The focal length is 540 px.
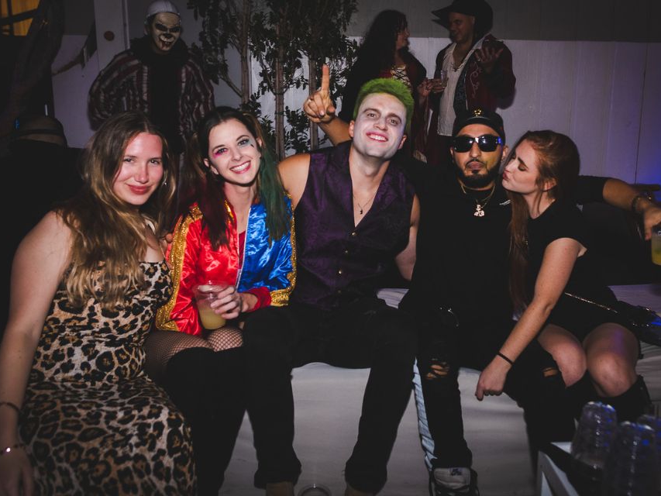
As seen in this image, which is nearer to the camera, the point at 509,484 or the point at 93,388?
the point at 93,388

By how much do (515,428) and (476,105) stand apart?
2.87 metres

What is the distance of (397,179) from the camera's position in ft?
7.91

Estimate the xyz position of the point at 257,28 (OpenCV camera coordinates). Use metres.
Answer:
(-0.62, -1.88, 4.66)

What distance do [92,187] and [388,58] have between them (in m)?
3.06

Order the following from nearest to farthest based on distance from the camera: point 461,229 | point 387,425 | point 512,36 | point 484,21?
point 387,425 < point 461,229 < point 484,21 < point 512,36

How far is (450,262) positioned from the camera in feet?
7.25

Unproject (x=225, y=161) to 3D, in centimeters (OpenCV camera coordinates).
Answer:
(-41, -34, 214)

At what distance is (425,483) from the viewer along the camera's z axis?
2071 mm

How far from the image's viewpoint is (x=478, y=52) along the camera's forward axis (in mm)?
4095

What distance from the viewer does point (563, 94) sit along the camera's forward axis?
570cm

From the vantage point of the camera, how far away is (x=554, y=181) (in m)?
2.11

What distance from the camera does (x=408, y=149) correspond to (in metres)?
4.83

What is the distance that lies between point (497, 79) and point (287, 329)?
289cm

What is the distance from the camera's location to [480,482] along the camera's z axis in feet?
6.81

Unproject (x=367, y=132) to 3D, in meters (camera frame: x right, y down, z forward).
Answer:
(0.16, -0.49, 2.28)

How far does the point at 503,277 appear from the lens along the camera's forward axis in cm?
220

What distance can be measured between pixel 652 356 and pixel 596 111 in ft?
14.0

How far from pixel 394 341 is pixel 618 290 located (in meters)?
1.62

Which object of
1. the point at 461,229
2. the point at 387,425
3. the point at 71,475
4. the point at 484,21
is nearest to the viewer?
the point at 71,475

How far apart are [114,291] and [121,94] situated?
2433 millimetres

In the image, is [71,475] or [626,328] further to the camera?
[626,328]

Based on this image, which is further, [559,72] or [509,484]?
[559,72]
